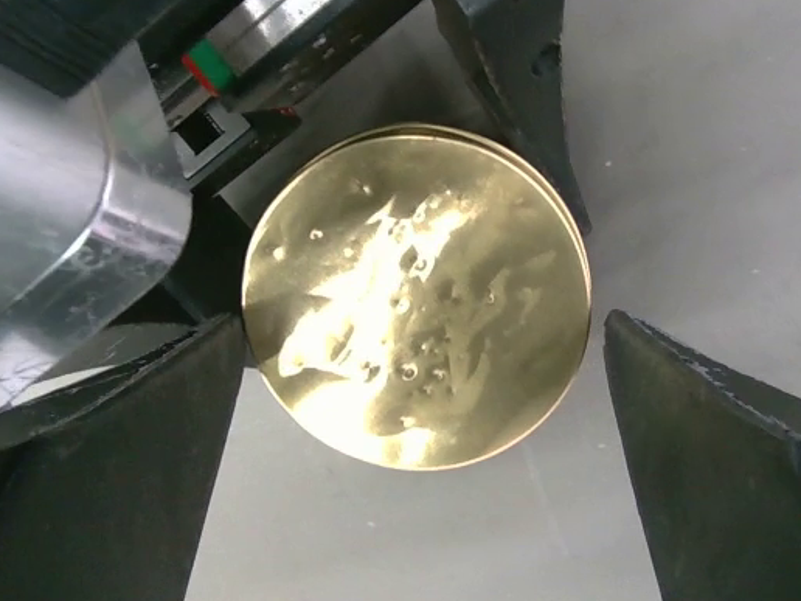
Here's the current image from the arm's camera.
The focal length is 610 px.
**Would you mind estimating how wide the gold lid @ (415, 303) is? In centimetres, please.**
8.1 cm.

